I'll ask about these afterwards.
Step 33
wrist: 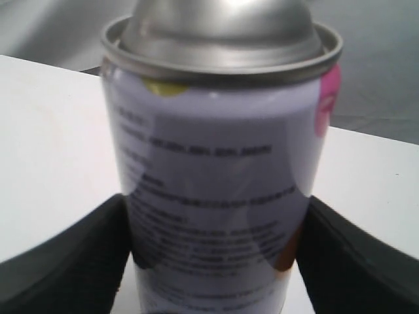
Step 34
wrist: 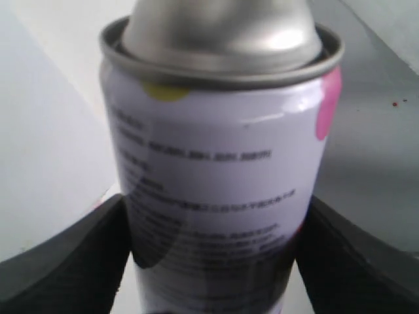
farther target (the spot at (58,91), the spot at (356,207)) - The spot at (356,207).
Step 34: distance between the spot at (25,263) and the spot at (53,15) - 25.3 cm.
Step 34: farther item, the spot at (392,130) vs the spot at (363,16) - The spot at (392,130).
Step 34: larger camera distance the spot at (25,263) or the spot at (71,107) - The spot at (71,107).
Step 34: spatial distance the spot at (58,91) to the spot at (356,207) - 86.8 cm.
